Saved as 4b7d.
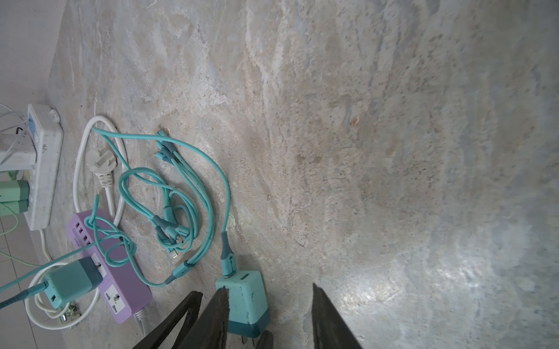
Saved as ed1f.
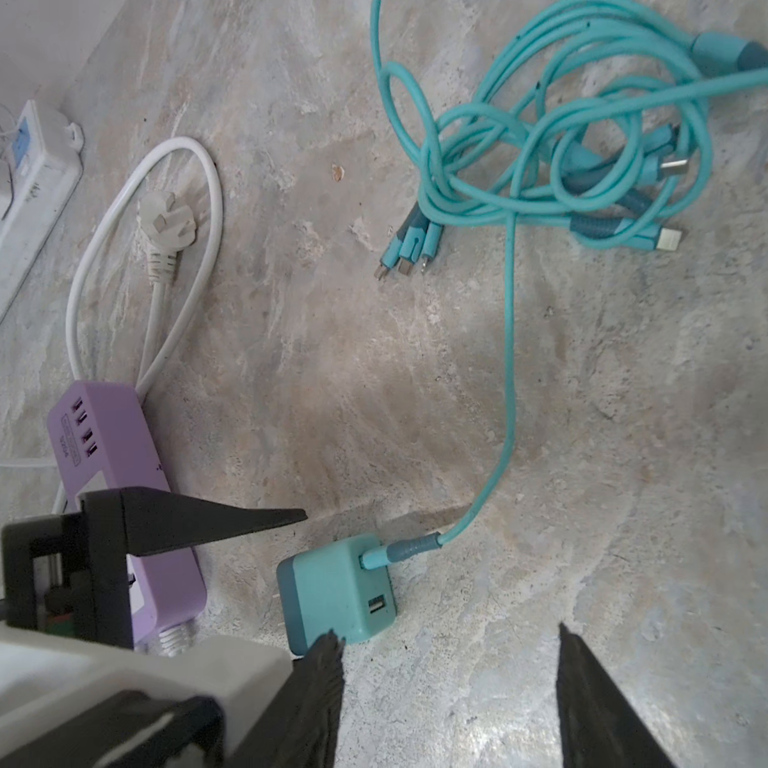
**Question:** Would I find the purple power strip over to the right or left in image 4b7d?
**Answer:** left

